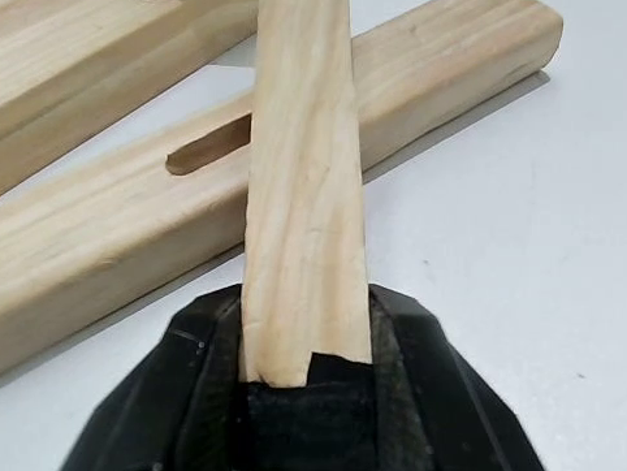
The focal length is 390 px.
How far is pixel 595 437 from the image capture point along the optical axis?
76 millimetres

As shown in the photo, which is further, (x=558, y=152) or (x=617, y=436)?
(x=558, y=152)

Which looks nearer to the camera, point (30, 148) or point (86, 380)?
point (86, 380)

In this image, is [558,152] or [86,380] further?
[558,152]

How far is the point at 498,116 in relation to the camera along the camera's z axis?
0.427 feet

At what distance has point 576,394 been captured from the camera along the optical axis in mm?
81

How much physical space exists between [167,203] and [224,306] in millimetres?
34

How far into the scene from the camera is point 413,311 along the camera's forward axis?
0.078 metres

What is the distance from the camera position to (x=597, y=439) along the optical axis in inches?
3.00

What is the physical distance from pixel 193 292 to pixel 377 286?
4.9cm

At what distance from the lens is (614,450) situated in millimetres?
75

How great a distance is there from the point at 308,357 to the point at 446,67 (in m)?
0.095

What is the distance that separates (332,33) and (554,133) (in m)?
0.073

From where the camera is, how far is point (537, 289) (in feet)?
0.311

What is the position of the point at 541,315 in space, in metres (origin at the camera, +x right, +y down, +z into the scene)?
(0.053, 0.019, 0.091)

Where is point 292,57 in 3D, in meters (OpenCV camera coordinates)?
(-0.006, -0.050, 0.117)

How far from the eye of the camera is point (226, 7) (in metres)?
0.173

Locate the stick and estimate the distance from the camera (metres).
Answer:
(299, 168), 0.100 metres
